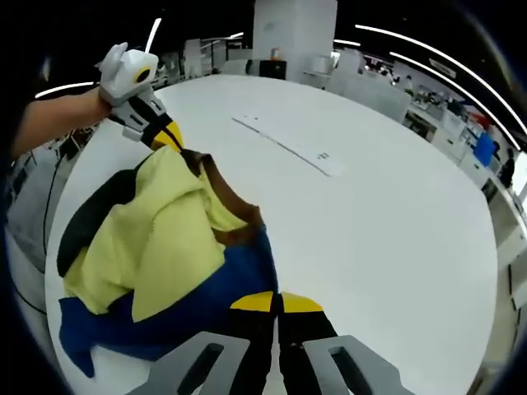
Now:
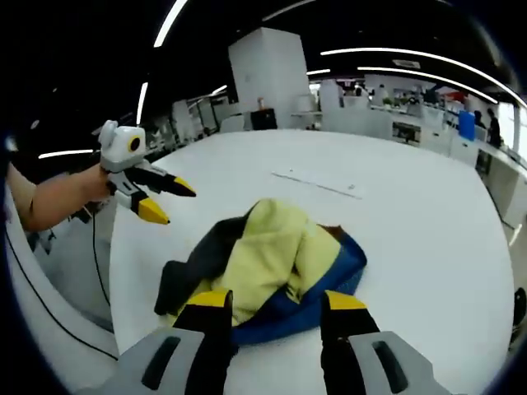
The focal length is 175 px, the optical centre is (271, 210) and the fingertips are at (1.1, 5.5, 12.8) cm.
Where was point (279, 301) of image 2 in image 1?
[126, 303]
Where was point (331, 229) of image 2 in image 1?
[247, 210]
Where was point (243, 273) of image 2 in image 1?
[99, 256]
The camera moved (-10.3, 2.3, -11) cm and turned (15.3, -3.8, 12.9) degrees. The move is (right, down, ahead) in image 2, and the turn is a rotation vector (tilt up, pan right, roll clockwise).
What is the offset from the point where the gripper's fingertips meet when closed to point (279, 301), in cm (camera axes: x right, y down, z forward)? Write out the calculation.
Same point in image 1: (126, 303)
Lens distortion: too large to triangulate
Depth by eye ~ 18.0 cm
Right of the camera ~ 0.9 cm
Down from the camera ~ 10.4 cm
From the fingertips = (right, down, depth) - fingertips = (0.9, 10.4, 18.0) - (1.1, 5.5, 12.8) = (-0.2, 4.9, 5.2) cm
Would the fingertips close on that exact spot? no
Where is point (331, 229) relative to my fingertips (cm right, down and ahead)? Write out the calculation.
Same point in image 1: (247, 210)
Lens distortion: small
Without the rotation = (247, 210) rotated by (-15.3, 3.8, -12.9) degrees = (264, 262)
Parallax in x = 264 - 331 = -67 px
Pixels from centre = 264 - 271 = -7 px
Depth = (focal length * move right - pixels from centre * move ahead) / parallax = (175 * (-10.3) - (-7) * (-11)) / (-67) = (-1802.5 - 77) / (-67) = -1879.5 / (-67) = 28.1 cm
Right of the camera ~ 10.0 cm
Down from the camera ~ 3.2 cm
From the fingertips = (right, down, depth) - fingertips = (10.0, 3.2, 28.1) - (1.1, 5.5, 12.8) = (8.9, -2.3, 15.3) cm
Would the fingertips close on that exact spot? no
